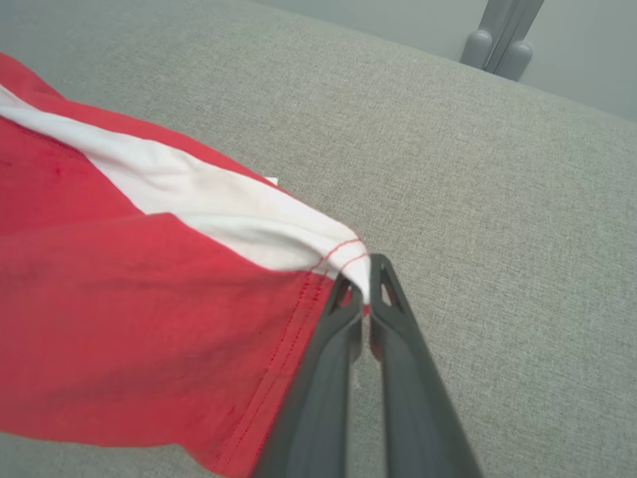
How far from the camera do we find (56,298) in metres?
0.18

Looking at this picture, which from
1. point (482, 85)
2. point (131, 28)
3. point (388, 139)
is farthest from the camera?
point (131, 28)

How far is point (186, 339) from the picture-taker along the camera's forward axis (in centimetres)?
17.0

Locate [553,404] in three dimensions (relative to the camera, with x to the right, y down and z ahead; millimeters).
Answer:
(132, 93, 169)

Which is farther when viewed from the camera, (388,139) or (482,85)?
(482,85)

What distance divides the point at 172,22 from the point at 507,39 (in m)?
0.48

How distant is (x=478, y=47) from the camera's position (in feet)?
1.67

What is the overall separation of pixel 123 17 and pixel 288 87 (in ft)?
0.61

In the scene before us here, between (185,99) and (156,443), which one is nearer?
(156,443)

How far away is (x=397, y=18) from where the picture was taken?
0.53 meters

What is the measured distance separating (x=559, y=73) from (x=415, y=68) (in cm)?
38.2

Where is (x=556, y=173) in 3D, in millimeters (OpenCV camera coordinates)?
(181, -50, 231)

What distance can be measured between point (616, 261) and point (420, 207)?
0.456ft

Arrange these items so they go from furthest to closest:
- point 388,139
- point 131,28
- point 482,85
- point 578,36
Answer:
point 578,36 > point 131,28 > point 482,85 > point 388,139

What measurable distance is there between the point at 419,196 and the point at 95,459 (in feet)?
0.79

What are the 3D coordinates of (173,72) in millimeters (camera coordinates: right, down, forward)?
(-119, -138, 279)

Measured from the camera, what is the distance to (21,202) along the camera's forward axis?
0.609 feet

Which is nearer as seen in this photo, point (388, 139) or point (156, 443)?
point (156, 443)

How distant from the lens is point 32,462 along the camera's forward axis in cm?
18.2

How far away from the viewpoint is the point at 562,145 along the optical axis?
0.804 feet

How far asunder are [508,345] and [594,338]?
5.6cm

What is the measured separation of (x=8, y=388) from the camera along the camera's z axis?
0.576 feet

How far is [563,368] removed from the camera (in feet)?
0.57
